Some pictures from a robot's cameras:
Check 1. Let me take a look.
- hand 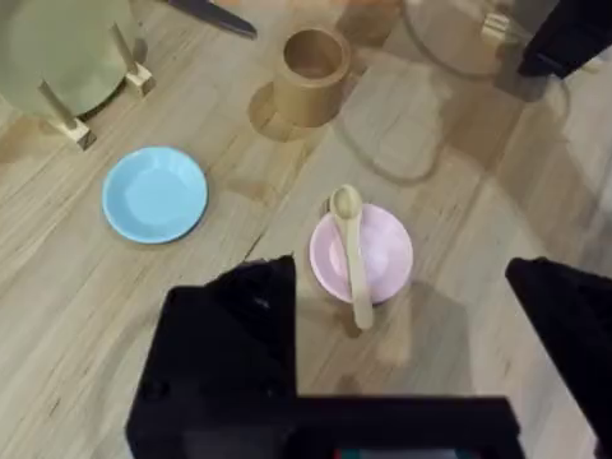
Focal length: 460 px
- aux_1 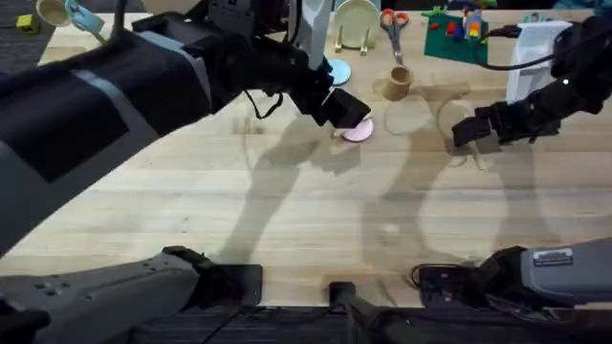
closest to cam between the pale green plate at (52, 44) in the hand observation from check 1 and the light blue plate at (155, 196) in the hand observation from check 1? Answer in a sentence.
Looking at the pale green plate at (52, 44) in the hand observation from check 1 and the light blue plate at (155, 196) in the hand observation from check 1, what sits nearer the lens is the pale green plate.

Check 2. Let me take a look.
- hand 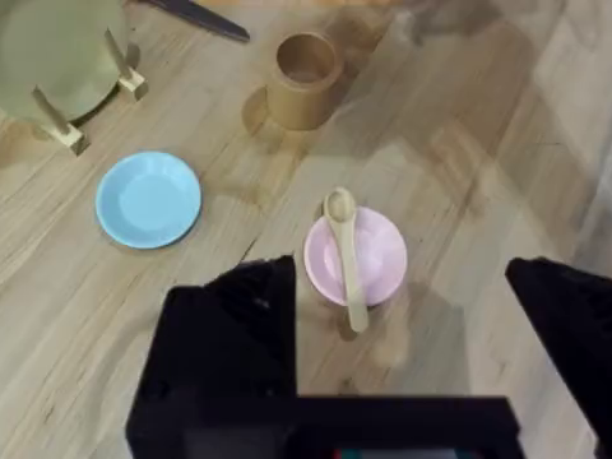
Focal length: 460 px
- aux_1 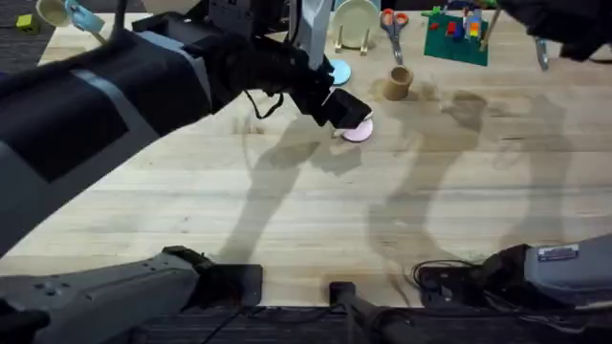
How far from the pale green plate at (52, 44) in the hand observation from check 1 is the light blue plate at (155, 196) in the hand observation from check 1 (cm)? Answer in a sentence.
The pale green plate at (52, 44) in the hand observation from check 1 lies at a distance from the light blue plate at (155, 196) in the hand observation from check 1 of about 12.2 cm.

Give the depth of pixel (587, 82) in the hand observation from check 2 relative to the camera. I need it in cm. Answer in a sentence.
Seen from the camera, pixel (587, 82) in the hand observation from check 2 lies at a depth of 43.3 cm.

